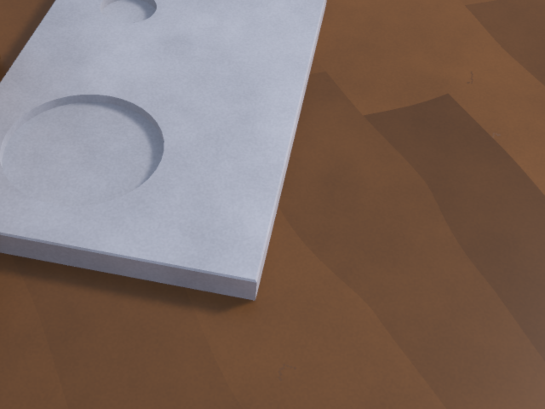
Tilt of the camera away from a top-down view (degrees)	42
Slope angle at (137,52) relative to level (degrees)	0
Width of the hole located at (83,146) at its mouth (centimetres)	5
